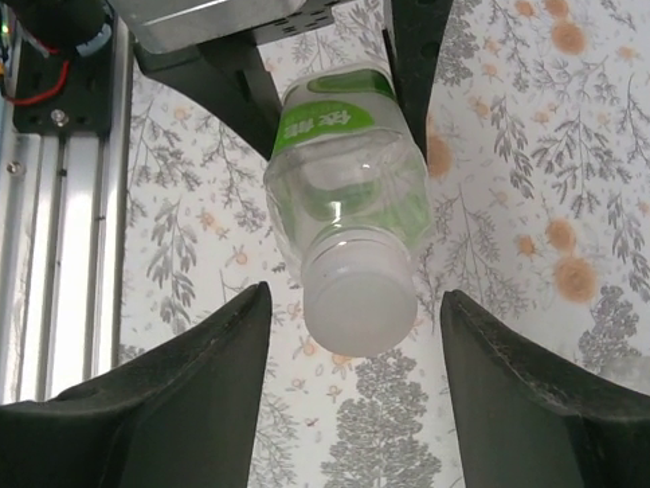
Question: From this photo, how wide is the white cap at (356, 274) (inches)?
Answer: Roughly 1.2 inches

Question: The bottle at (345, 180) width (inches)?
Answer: Roughly 2.2 inches

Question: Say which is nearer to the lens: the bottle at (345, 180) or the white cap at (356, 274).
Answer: The white cap

